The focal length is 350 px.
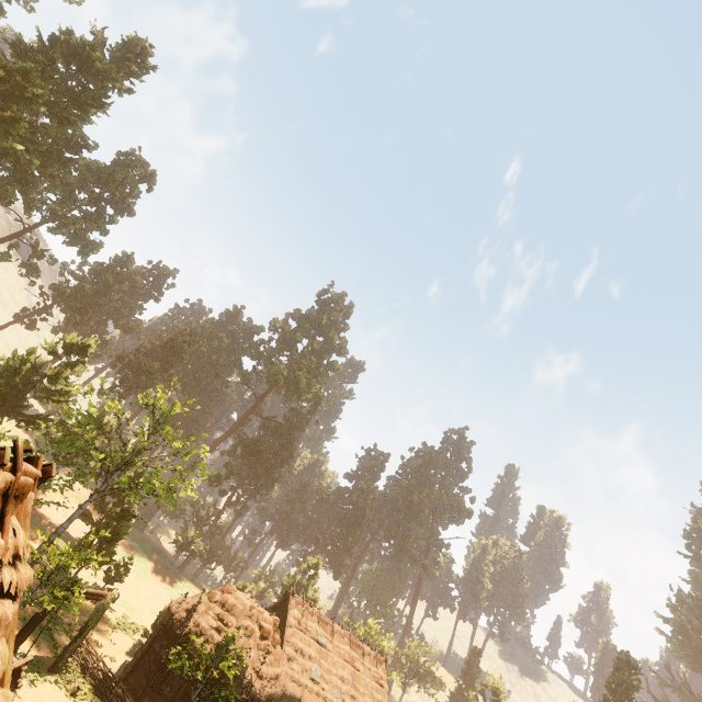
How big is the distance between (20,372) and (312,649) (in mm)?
30865

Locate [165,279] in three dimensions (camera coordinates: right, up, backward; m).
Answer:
(-32.13, 12.42, -60.66)

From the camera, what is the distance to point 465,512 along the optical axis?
73188mm

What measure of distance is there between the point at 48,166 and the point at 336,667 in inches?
2076

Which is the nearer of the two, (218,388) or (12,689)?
(12,689)

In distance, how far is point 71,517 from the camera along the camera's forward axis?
76.2 ft

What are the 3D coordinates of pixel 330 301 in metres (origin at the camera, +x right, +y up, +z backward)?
(-4.21, 10.34, -72.75)

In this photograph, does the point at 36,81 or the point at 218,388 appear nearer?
the point at 36,81

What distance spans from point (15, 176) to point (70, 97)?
9295 millimetres

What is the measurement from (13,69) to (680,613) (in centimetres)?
11905

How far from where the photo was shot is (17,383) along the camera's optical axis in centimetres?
2800

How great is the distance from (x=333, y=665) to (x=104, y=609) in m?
18.7

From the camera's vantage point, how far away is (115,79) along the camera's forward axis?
34.0 metres

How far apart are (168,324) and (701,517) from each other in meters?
124

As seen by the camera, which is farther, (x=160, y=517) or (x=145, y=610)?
(x=160, y=517)

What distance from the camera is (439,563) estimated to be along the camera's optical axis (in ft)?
217

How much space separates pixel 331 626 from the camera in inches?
1177

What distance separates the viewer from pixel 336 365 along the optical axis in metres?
67.1

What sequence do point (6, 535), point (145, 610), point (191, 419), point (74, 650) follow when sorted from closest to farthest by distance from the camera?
point (6, 535) → point (74, 650) → point (145, 610) → point (191, 419)

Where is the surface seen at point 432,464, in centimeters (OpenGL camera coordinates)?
(1782, -2476, -7656)

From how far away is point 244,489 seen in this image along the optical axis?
6200cm

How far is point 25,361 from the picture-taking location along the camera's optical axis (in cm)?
2814

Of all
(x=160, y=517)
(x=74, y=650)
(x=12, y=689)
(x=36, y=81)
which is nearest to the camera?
(x=12, y=689)
